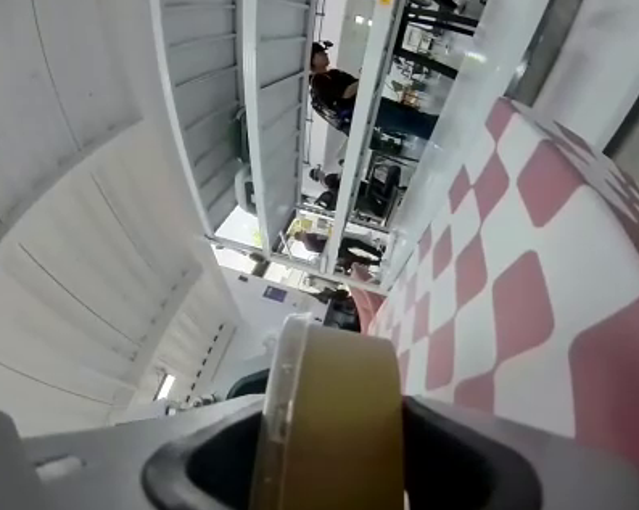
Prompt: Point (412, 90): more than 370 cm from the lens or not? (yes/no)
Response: Yes

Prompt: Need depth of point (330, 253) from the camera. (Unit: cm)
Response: 141.2

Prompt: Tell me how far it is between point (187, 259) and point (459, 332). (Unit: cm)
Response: 346.8

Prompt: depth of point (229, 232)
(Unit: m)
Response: 6.138

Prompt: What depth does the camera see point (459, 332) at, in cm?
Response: 25.0

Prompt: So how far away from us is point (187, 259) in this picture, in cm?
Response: 311.3

